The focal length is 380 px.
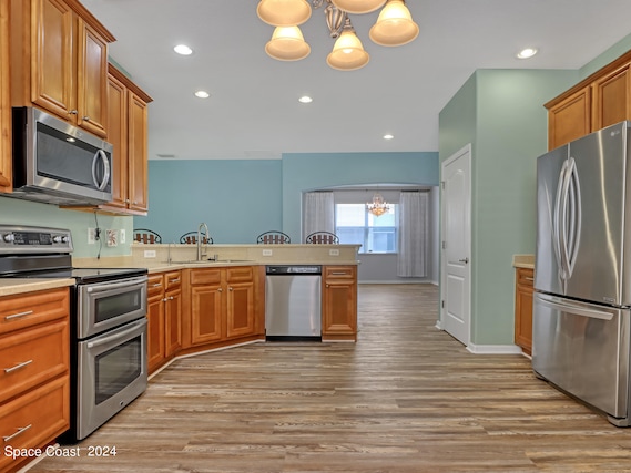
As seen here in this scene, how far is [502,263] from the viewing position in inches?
148

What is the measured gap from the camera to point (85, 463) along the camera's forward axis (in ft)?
6.07

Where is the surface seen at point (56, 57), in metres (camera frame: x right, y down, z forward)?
(-1.44, -1.00, 2.13)

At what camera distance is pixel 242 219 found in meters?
8.44

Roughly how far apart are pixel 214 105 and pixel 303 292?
106 inches

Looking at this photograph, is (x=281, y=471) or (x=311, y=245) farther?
(x=311, y=245)

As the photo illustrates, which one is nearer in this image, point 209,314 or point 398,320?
point 209,314

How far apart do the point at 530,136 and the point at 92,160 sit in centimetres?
378

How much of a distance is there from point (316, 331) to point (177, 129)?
4.01 m

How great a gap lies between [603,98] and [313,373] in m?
2.97

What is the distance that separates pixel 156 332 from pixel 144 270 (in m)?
0.68

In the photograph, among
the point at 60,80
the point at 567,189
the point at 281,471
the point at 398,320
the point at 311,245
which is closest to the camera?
the point at 281,471

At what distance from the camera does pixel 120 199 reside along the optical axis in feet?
9.89

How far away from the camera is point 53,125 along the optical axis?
2066 mm

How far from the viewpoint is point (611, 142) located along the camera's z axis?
2258 millimetres

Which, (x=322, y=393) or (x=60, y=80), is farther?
(x=322, y=393)

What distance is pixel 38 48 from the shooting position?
78.7 inches

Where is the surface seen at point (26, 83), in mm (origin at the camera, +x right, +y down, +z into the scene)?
(-1475, -780, 1954)

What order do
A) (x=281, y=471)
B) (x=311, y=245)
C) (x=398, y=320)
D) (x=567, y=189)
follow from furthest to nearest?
1. (x=398, y=320)
2. (x=311, y=245)
3. (x=567, y=189)
4. (x=281, y=471)

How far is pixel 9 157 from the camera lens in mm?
1894

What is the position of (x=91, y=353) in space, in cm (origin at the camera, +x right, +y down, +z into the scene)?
(-119, 62, 204)

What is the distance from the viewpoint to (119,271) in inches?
91.8

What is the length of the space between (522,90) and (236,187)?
601cm
